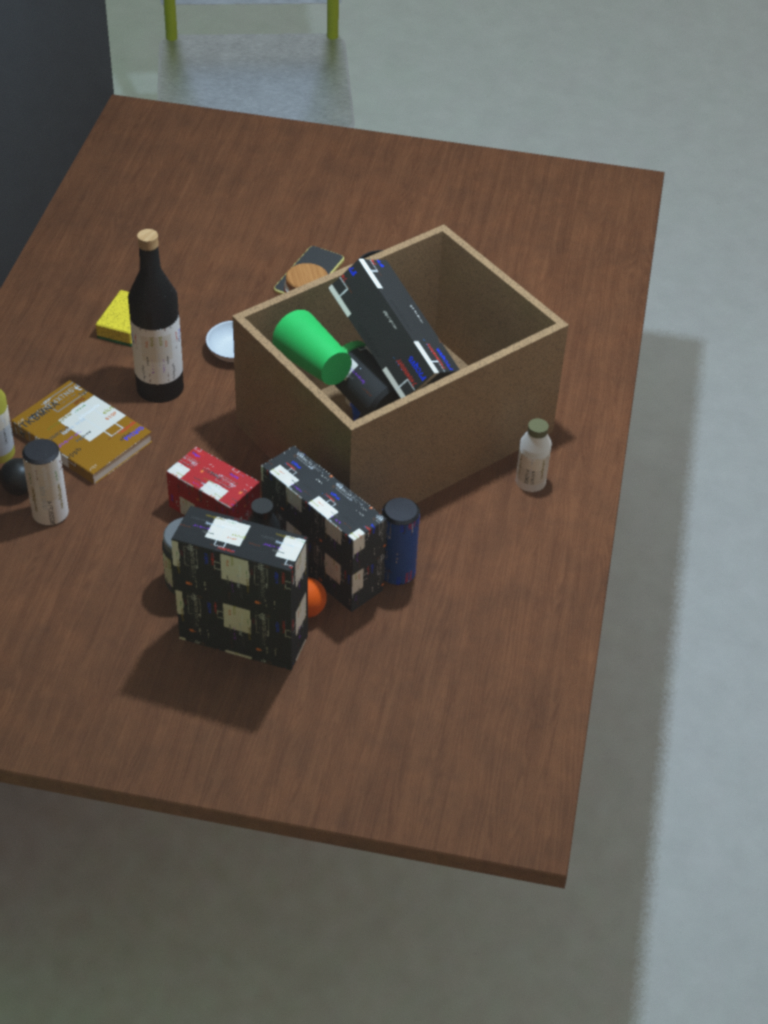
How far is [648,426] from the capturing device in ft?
12.258

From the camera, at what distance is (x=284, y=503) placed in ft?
7.735

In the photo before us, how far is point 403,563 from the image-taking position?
2370 mm

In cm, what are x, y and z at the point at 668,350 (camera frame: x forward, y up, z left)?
(392.1, 38.0, -66.9)

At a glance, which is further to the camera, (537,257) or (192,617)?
(537,257)

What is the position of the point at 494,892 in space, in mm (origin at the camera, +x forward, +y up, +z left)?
(2898, -661, -192)

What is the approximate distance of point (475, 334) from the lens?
105.61 inches

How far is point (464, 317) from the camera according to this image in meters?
2.688

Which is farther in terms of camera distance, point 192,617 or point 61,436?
point 61,436

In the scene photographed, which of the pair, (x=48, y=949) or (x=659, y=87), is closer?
(x=48, y=949)

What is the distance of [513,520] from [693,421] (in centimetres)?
136.2

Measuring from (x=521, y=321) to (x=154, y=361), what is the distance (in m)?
0.572

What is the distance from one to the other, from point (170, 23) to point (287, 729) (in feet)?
7.319

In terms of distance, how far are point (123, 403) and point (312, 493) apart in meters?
0.483

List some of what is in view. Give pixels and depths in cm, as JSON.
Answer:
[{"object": "box", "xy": [392, 326], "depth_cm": 241.1}, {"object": "bottle", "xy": [534, 457], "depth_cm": 249.6}]

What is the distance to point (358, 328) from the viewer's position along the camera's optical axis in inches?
96.16

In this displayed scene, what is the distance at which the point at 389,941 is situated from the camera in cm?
282.6

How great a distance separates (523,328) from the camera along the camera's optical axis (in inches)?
100.89
